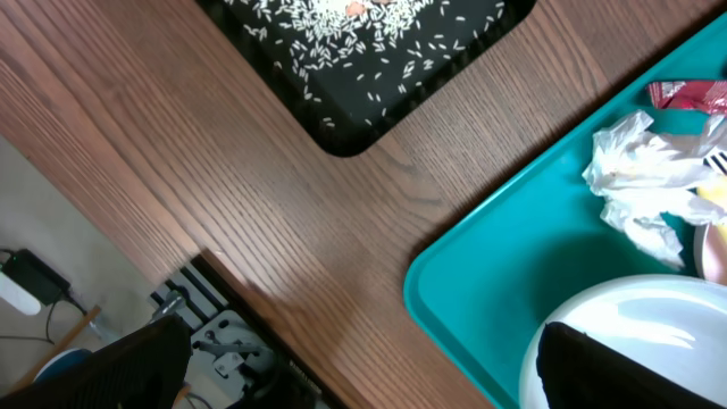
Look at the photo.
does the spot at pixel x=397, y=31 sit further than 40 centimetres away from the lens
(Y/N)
N
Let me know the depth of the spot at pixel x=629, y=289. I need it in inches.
Approximately 10.7 inches.
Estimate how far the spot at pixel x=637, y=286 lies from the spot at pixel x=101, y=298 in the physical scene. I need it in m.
It's about 1.509 metres.
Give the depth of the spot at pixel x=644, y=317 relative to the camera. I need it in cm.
Roughly 29.0 centimetres from the viewpoint.
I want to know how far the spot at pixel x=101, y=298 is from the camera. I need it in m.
Roughly 1.260 metres.
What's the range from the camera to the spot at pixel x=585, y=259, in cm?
Approximately 32.6 centimetres.
